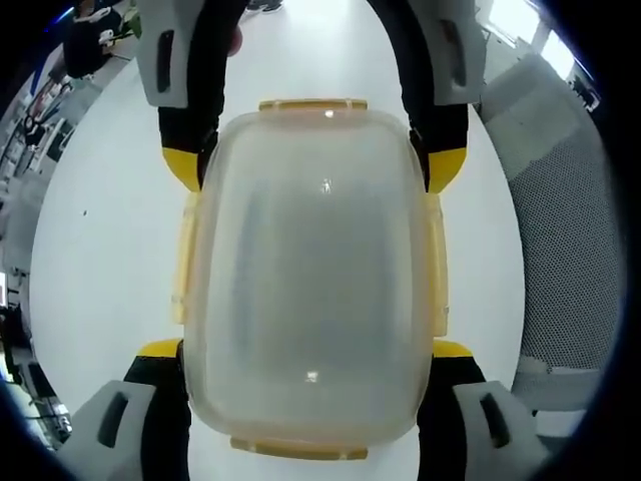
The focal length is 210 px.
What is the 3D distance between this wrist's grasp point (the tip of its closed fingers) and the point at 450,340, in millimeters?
114

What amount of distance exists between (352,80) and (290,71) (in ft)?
0.27

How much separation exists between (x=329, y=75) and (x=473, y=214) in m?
0.23

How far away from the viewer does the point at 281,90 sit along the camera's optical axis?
199 millimetres

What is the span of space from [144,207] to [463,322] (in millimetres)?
325

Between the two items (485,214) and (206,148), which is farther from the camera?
(485,214)

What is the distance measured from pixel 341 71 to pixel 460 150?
0.23 metres

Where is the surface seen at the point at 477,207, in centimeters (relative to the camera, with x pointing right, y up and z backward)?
(15.4, 3.3, -15.4)

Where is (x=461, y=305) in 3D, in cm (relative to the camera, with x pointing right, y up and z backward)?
(11.9, -5.0, -13.6)

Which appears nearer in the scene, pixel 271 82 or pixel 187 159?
pixel 187 159

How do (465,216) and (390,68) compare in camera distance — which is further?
(390,68)

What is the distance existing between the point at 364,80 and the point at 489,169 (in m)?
0.18

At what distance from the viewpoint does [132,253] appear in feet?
0.53

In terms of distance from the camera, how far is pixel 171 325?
5.68 inches

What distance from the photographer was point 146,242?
0.16m

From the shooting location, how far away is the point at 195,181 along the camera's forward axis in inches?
3.94

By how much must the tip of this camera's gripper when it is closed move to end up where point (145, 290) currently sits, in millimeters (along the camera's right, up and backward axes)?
(-159, 6, -29)

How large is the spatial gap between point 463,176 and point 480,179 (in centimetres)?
2.5

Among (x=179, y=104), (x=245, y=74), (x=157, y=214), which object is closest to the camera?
(x=179, y=104)

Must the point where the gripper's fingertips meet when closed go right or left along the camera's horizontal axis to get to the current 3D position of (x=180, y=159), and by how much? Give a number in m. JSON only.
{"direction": "left", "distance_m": 0.066}

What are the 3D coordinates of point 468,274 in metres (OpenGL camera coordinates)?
(0.128, -0.025, -0.141)

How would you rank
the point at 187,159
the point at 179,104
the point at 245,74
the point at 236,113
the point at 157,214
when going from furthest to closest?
the point at 245,74, the point at 236,113, the point at 157,214, the point at 187,159, the point at 179,104

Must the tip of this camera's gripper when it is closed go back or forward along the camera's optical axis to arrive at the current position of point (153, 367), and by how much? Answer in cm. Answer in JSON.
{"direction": "back", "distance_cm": 6.9}

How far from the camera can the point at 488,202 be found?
15.5cm

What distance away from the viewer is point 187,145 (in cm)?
8.0

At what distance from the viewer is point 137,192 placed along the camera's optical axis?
0.592 feet

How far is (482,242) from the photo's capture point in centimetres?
14.6
